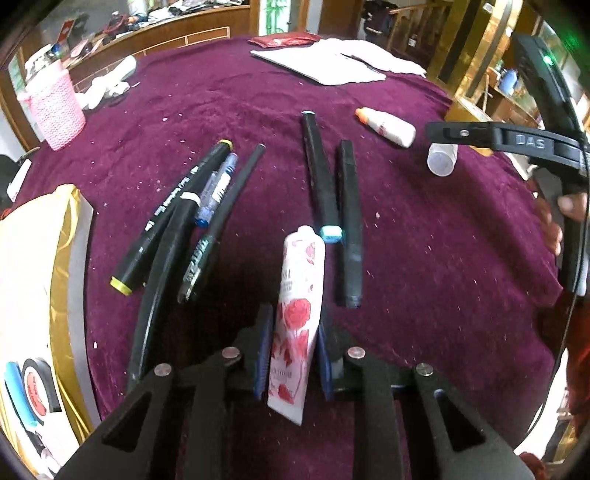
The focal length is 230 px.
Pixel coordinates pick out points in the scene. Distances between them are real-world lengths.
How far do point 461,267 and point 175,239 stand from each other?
0.702 ft

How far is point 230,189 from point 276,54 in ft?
1.132

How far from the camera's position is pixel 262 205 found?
0.524 ft

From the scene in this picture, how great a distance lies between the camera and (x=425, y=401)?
0.049 m

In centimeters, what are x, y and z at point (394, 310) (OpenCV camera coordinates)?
(6.6, 4.0, 13.4)

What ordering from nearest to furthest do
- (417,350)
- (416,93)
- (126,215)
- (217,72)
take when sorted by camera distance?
(417,350)
(126,215)
(217,72)
(416,93)

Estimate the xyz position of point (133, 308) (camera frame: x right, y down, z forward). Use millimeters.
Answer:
(-104, 39, 118)

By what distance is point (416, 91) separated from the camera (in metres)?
0.317

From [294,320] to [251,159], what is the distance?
136 millimetres

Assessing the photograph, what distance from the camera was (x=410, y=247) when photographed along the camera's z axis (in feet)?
0.514

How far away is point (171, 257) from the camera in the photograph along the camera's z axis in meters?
0.115

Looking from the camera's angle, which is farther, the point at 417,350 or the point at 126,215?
the point at 126,215

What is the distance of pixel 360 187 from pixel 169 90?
311 mm

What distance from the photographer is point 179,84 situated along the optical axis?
249 mm

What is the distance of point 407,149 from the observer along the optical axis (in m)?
0.213

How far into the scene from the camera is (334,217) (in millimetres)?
145

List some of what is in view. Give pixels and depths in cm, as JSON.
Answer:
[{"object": "plum velvet tablecloth", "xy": [257, 103], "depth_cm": 22.3}]

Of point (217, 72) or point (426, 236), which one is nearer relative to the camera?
point (426, 236)
